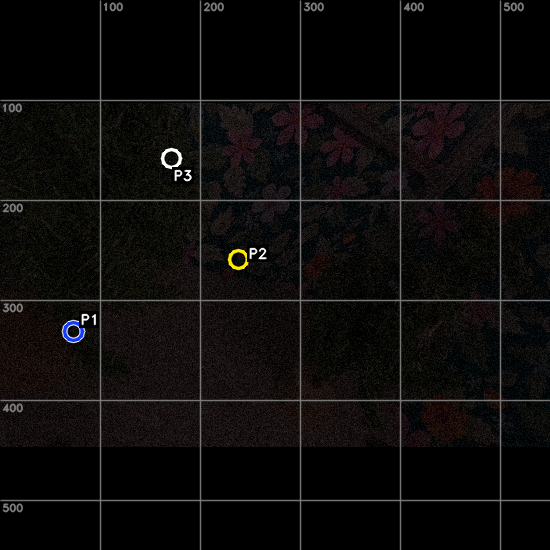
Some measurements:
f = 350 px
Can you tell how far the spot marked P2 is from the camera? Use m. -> 0.808 m
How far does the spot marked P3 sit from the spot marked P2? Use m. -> 0.555 m
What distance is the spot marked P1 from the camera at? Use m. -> 0.280 m
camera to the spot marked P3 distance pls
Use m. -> 0.255 m
